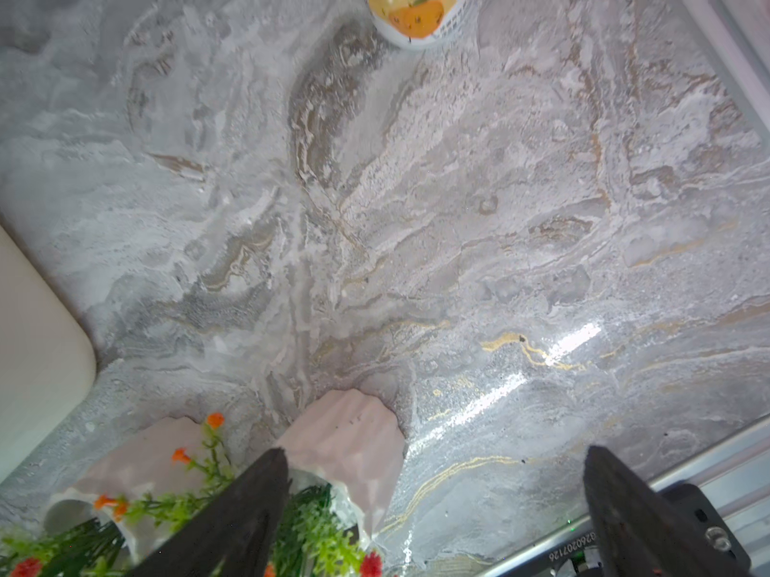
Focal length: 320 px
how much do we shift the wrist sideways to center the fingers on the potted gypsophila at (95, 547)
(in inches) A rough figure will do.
9 inches left, roughly.
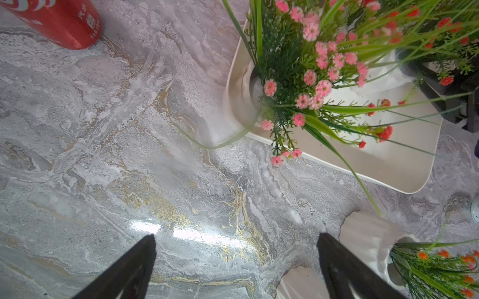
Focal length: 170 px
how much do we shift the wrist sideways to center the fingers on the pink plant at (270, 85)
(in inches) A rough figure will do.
1 inch right, roughly.
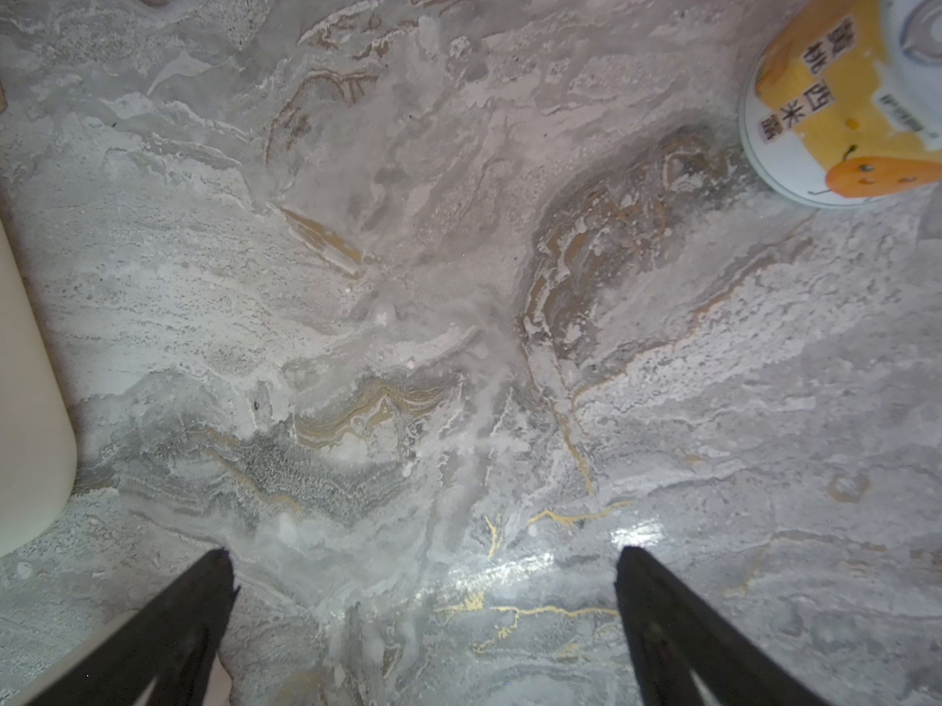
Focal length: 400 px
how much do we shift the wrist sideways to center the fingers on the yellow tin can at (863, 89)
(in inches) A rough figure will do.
5 inches right, roughly.
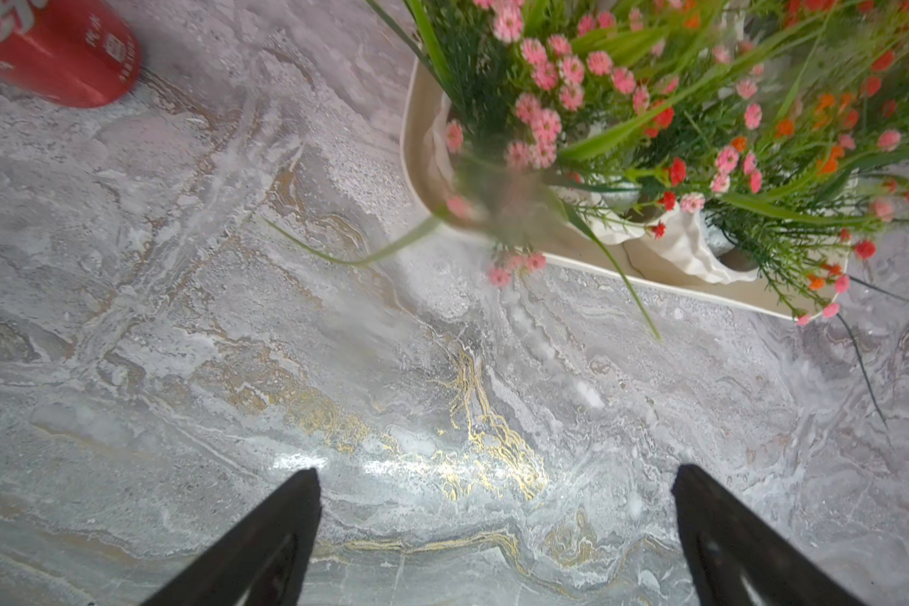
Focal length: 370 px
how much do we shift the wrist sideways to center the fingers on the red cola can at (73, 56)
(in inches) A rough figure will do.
9 inches left, roughly.
